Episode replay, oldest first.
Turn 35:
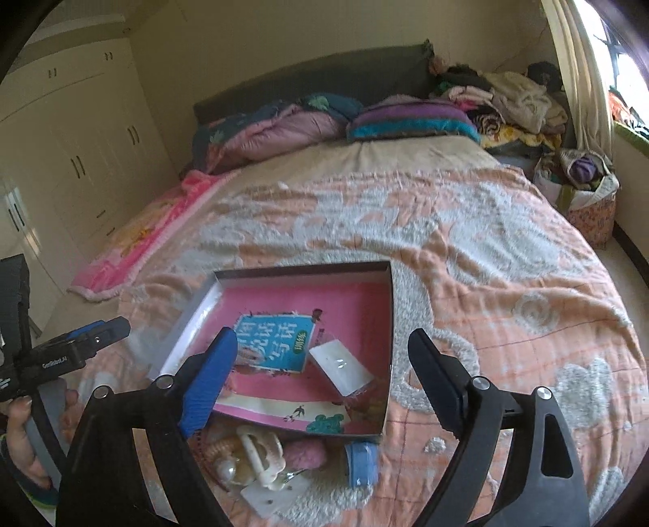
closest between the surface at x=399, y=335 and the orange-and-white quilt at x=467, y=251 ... The surface at x=399, y=335.
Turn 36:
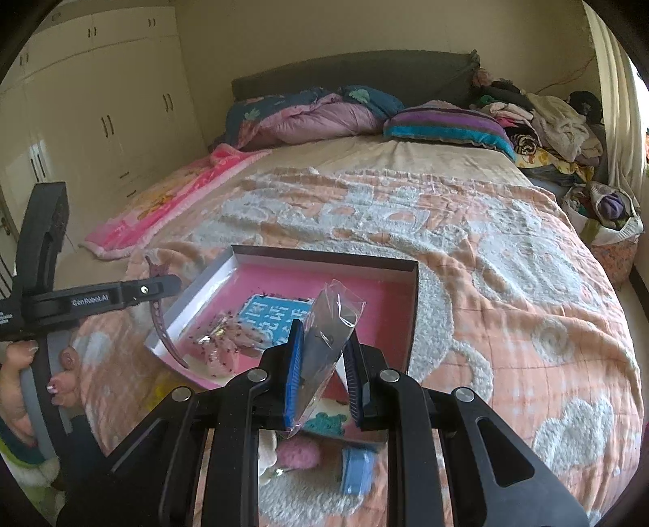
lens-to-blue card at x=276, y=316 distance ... 12.2 inches.
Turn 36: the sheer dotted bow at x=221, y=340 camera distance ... 10.1 inches.
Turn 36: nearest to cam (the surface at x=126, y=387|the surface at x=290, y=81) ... The surface at x=126, y=387.
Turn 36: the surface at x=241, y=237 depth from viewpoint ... 19.5 inches.
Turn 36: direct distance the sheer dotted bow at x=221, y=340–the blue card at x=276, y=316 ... 3.1 inches.
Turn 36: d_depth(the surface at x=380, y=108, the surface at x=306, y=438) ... 35.1 inches.
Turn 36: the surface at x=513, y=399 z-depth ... 6.6 inches.
